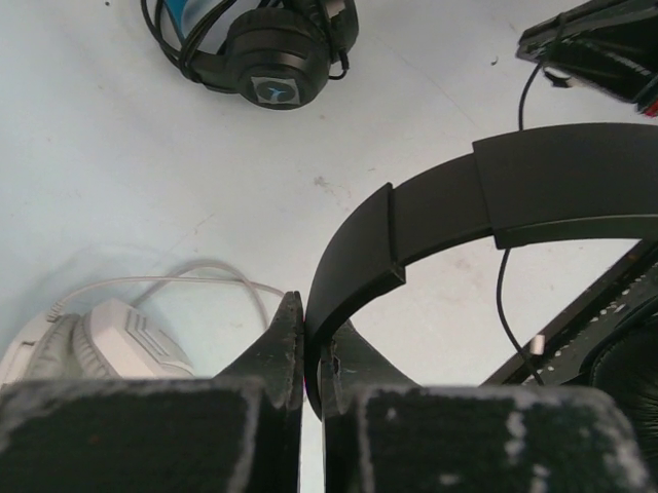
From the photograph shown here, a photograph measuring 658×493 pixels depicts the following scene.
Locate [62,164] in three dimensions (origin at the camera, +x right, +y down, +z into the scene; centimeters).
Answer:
(-27.6, -8.4, 44.9)

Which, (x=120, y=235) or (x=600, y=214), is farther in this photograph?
(x=120, y=235)

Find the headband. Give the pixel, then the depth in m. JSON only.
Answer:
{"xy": [551, 186], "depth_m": 0.075}

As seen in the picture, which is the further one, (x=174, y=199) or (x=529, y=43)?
(x=174, y=199)

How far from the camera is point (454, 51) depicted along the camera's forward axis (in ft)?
1.611

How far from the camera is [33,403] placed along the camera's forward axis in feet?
0.107

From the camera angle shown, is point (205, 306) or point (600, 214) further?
point (205, 306)

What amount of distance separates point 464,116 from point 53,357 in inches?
17.90

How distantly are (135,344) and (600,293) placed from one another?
1.518 ft

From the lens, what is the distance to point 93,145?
1.488 feet

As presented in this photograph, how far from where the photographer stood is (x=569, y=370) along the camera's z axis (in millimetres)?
458

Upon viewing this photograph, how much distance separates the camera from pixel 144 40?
469 mm

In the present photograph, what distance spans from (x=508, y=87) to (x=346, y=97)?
18.0 cm

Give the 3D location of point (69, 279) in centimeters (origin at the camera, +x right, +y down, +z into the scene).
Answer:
(-26.1, 3.4, 43.8)

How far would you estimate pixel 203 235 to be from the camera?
45.1 cm

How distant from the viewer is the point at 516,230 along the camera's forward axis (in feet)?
0.242

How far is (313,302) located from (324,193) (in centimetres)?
36.7

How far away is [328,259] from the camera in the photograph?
10.4cm
